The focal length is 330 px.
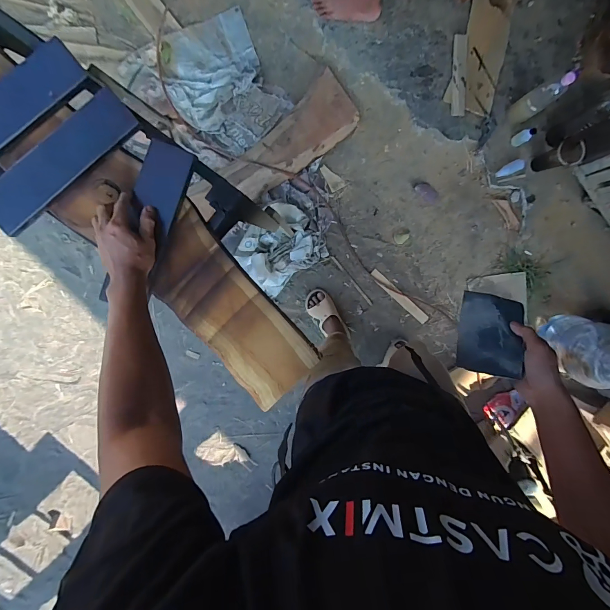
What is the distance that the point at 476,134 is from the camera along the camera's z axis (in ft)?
3.95

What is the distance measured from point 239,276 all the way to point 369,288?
88.5cm

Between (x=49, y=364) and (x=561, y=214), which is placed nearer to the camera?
(x=561, y=214)

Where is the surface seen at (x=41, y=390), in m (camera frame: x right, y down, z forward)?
(-1.087, 0.351, 1.446)

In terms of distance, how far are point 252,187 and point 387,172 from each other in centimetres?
55.8

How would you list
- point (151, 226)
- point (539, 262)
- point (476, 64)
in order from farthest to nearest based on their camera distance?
point (539, 262) > point (476, 64) > point (151, 226)

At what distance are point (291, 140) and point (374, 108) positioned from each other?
360 mm

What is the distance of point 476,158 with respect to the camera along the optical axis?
4.110 feet

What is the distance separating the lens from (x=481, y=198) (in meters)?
1.30

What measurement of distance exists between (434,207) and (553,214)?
0.49 m

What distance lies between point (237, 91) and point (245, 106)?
61 millimetres

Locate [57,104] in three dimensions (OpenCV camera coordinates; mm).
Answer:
(-427, -348, 592)

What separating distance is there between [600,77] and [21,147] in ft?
5.85

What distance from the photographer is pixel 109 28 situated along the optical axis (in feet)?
4.14

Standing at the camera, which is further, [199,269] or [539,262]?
[539,262]

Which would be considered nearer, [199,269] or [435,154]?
[199,269]

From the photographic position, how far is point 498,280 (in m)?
1.35

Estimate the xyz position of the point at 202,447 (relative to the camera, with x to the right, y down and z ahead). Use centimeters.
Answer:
(-44.4, 62.3, 148.5)

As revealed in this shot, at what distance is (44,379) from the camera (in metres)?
1.45

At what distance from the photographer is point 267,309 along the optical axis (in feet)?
2.12

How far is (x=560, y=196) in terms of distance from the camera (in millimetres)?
1238

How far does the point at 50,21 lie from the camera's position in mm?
1249

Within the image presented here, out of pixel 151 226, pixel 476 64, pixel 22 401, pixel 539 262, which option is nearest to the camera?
pixel 151 226
